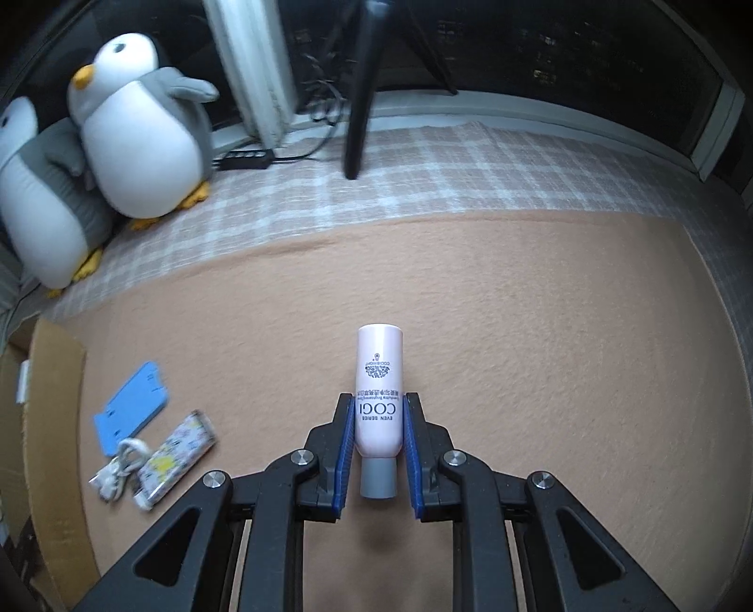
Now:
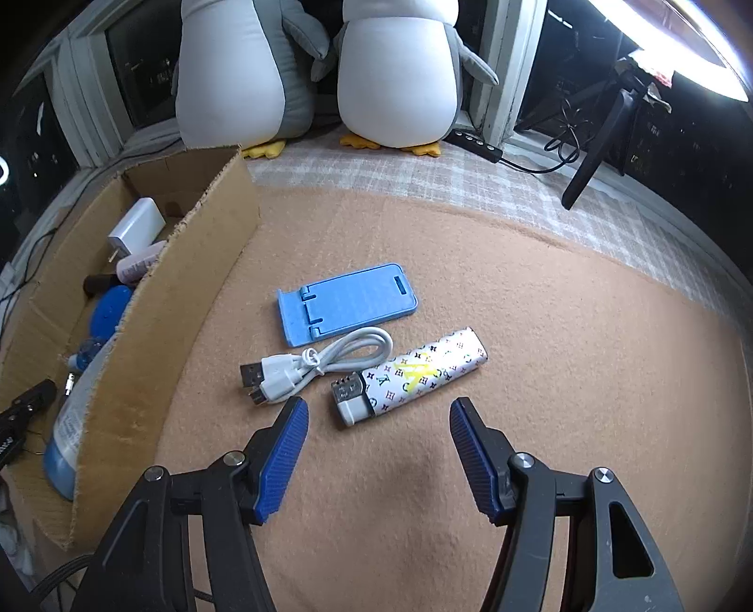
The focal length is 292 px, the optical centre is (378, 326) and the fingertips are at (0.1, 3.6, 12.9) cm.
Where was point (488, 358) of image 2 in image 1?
[217, 436]
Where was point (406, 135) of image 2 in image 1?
[164, 200]
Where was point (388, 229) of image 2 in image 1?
[149, 322]
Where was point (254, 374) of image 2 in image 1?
[97, 484]
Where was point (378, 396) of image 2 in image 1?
[149, 489]
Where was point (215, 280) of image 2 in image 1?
[70, 418]
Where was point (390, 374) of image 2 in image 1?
[151, 470]
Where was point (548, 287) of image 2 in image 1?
[293, 316]
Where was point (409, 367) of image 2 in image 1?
[158, 462]
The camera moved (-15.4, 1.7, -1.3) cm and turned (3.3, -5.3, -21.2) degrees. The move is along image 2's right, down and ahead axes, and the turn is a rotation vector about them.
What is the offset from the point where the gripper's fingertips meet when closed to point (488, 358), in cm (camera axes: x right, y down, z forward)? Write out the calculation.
Same point in image 1: (217, 436)
Lens distortion: too large to triangulate
Depth by eye ≈ 15.7 cm
Right of the camera ≈ 6.3 cm
Down from the camera ≈ 1.8 cm
From the fingertips = (right, down, depth) - fingertips = (6.3, 1.8, 15.7) - (0.1, 3.6, 12.9) = (6.2, -1.8, 2.8) cm
Would the fingertips close on that exact spot? no
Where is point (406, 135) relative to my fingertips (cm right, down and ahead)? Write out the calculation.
Same point in image 1: (164, 200)
Lens distortion: too large to triangulate
Depth by eye ≈ 23.5 cm
Right of the camera ≈ 2.7 cm
Down from the camera ≈ -18.4 cm
From the fingertips = (right, down, depth) - fingertips = (2.7, -18.4, 23.5) - (0.1, 3.6, 12.9) = (2.6, -22.0, 10.6) cm
Would the fingertips close on that exact spot? no
